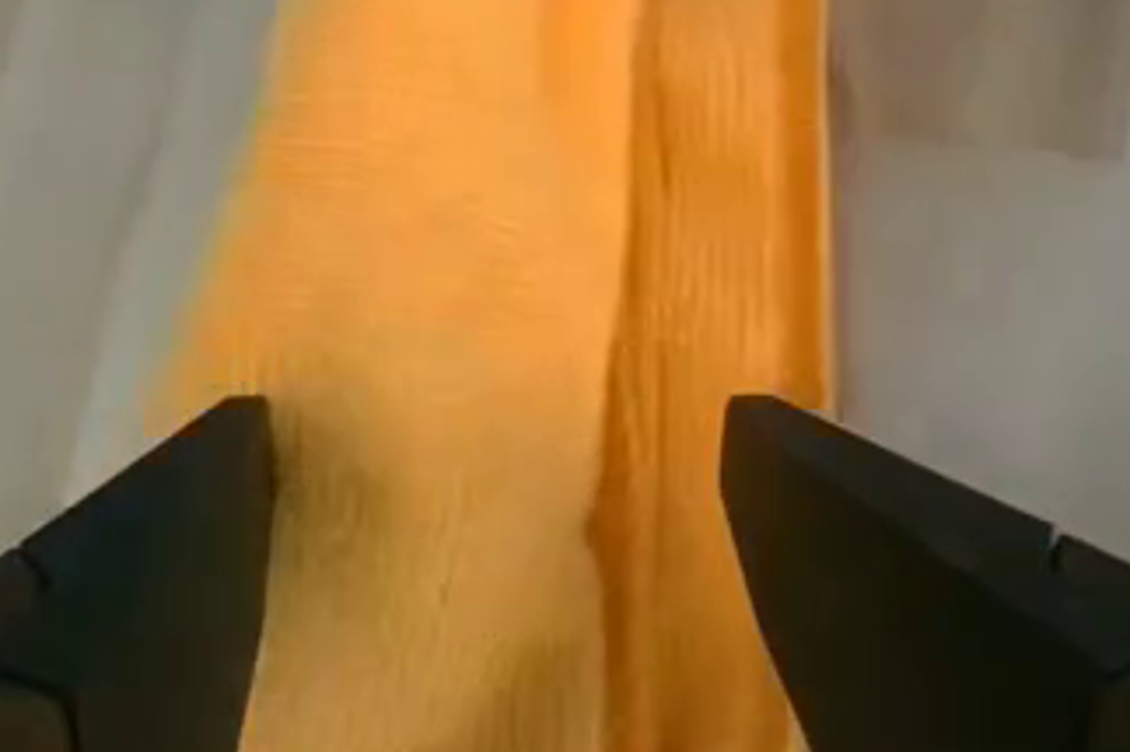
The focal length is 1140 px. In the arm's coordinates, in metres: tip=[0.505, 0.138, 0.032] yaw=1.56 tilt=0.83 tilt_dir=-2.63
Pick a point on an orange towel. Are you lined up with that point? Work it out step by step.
Orange towel: at (460, 292)
Where the gripper would land if lowered vertically: (589, 471)
Offset right in the image ≈ -0.009 m
Offset up in the image ≈ 0.017 m
Image right, in the arm's axes = (cos(yaw), sin(yaw)) = (cos(1.56), sin(1.56)) = (0.011, 1.000)
Image up, in the arm's axes = (-sin(yaw), cos(yaw)) = (-1.000, 0.011)
Move = offset right × image right + offset up × image up = -0.009 × (0.011, 1.000) + 0.017 × (-1.000, 0.011) = (-0.017, -0.009) m
New position = tip + move = (0.505, 0.138) + (-0.017, -0.009) = (0.488, 0.129) m
Distance to move = √((-0.017)² + (-0.009)²) = 0.019 m
Lined up (within 0.02 m)? 0.019 < 0.02, so yes
